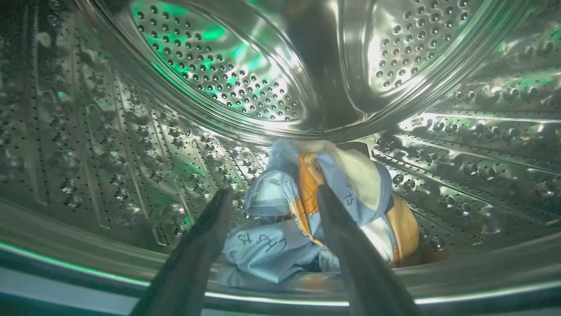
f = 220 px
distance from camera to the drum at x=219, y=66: 315 millimetres
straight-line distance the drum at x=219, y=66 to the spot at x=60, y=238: 263 millimetres
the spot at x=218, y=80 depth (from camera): 327 millimetres
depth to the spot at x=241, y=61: 311 millimetres
